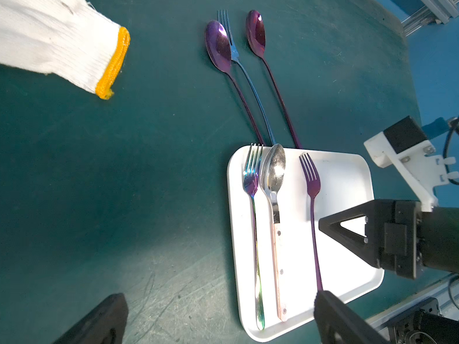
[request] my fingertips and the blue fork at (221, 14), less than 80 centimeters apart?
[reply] yes
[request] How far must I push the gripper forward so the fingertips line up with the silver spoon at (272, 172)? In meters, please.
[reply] 0.161 meters
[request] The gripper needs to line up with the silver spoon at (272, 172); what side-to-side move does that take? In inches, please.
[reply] right 2.5 inches
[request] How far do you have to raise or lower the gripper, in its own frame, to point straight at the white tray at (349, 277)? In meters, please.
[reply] down 0.190 meters
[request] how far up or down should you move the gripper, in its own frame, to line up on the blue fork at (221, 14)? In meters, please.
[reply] up 0.156 meters
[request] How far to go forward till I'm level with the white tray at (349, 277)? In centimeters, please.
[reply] 15.0 centimeters
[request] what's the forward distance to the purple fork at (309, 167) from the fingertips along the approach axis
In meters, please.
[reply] 0.208 meters
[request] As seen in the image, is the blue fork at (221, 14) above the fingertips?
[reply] yes
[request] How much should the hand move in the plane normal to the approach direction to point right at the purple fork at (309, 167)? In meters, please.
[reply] right 0.132 meters, down 0.034 meters
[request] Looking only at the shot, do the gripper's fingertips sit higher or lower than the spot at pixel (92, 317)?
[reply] higher
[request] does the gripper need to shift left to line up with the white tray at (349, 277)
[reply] no
